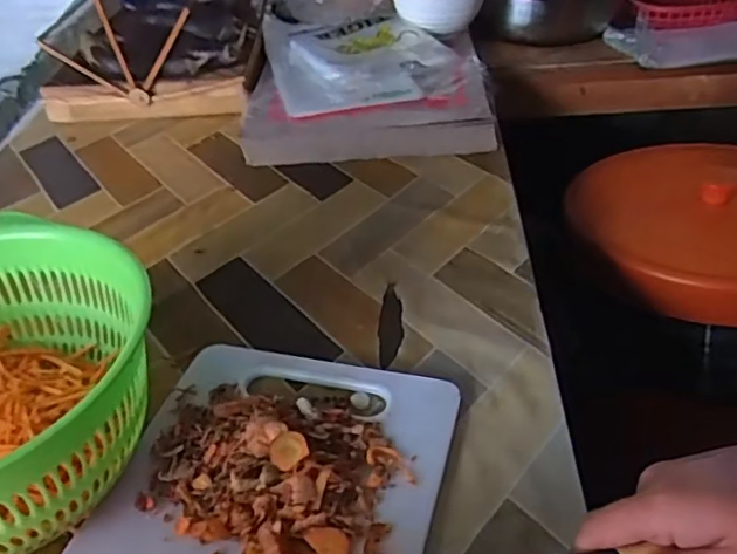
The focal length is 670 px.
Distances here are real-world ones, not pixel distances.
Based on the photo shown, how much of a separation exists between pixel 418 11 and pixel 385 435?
0.655m

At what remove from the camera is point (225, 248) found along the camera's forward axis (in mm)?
630

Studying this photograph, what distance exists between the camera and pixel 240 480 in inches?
15.65

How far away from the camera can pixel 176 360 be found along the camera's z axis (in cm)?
51.2

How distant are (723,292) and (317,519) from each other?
0.487 meters

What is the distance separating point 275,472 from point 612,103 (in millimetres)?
755

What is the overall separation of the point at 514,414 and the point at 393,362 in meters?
0.097

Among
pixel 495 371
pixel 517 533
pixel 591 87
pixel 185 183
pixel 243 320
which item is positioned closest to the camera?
pixel 517 533

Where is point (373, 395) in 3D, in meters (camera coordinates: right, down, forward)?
(0.004, 0.083, 0.470)

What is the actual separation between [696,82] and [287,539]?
2.757 feet

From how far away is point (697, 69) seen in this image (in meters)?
0.904

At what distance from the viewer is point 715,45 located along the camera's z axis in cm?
90.8

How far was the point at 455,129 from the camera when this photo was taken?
2.392 feet

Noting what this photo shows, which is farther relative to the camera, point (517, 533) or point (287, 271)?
point (287, 271)

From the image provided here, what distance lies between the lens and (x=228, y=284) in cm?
58.2

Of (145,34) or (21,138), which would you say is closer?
(21,138)

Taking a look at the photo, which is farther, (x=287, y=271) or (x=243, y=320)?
(x=287, y=271)

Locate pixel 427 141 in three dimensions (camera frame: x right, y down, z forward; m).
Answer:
(0.064, -0.147, 0.735)

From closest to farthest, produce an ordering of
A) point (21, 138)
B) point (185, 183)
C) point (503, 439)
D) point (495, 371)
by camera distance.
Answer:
point (503, 439) → point (495, 371) → point (185, 183) → point (21, 138)

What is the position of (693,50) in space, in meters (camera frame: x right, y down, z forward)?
(0.432, -0.300, 0.898)

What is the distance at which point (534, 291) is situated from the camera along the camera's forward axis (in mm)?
548

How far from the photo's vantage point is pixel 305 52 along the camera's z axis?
88.6cm

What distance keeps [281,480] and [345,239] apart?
281 mm
